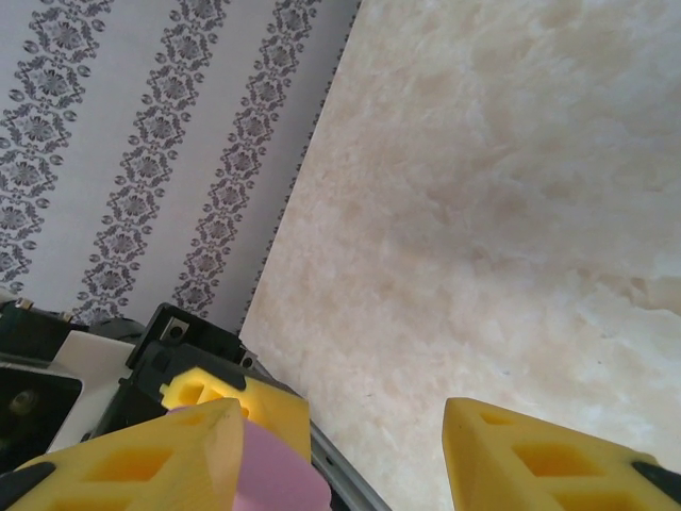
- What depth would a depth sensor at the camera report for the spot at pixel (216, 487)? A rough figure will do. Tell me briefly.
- About 0.08 meters.
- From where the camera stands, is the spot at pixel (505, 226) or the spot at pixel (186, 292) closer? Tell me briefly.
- Looks like the spot at pixel (505, 226).
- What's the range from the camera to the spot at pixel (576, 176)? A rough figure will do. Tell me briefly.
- Roughly 0.35 meters from the viewpoint.
